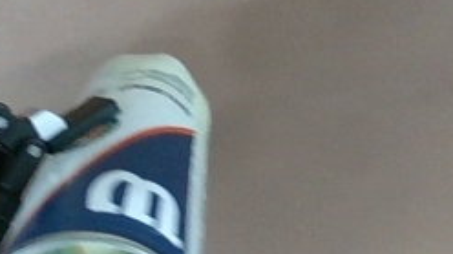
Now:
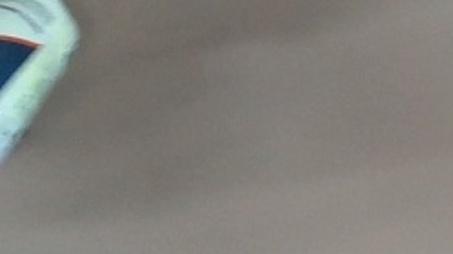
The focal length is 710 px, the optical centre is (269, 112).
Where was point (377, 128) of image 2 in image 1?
out of view
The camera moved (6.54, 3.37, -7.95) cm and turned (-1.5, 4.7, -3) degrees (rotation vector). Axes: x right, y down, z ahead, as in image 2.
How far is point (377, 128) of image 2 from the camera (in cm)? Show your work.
In image 1: out of view, so can't triangulate
Estimated depth ≈ 59.0 cm
